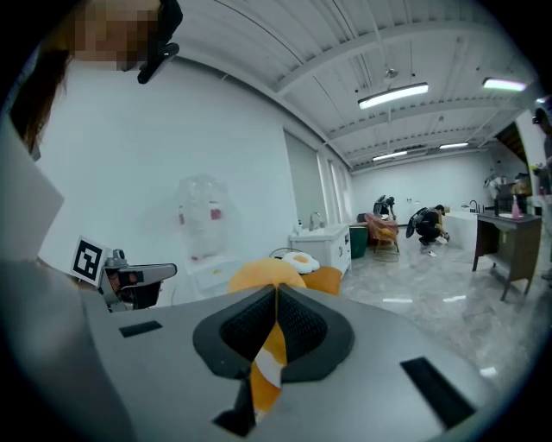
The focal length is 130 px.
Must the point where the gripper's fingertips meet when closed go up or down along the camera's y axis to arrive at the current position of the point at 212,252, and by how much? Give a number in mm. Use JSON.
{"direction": "down", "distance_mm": 128}

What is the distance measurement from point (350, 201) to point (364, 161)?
5.522ft

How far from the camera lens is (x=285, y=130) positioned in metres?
2.019

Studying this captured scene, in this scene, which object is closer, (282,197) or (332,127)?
(282,197)

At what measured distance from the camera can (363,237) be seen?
2223mm

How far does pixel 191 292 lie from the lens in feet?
2.366

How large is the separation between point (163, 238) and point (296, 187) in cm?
183.0

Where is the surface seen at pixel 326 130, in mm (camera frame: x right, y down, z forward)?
(1157, -2125, 2640)

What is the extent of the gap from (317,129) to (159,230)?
117.88 inches

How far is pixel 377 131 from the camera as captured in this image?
2.523m

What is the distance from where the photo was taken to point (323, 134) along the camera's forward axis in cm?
250.8

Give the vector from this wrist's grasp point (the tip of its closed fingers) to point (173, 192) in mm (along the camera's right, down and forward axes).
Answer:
(-670, -238, 605)

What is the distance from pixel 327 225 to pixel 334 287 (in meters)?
1.434

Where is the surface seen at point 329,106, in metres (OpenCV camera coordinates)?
(0.935, -2.073, 1.842)

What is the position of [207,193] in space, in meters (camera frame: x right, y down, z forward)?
(-0.383, -0.145, 0.657)

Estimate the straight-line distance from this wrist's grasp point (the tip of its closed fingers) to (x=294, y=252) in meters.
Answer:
1.112

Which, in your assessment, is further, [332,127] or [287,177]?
[332,127]

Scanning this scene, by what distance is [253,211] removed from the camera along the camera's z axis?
1183 mm

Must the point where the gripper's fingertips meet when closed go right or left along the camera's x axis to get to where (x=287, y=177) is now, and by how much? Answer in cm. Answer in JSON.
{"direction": "right", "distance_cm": 13.6}

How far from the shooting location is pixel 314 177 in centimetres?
265.6

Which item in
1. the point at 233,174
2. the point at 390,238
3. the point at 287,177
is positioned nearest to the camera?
the point at 233,174

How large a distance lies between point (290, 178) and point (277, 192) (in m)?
0.377

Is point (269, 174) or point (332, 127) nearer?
point (269, 174)

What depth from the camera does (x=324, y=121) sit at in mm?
2285

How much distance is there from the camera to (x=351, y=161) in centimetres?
414.5

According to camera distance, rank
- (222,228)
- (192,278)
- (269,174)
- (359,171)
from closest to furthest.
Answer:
(192,278) < (222,228) < (269,174) < (359,171)

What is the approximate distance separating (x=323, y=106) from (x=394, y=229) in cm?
266.6
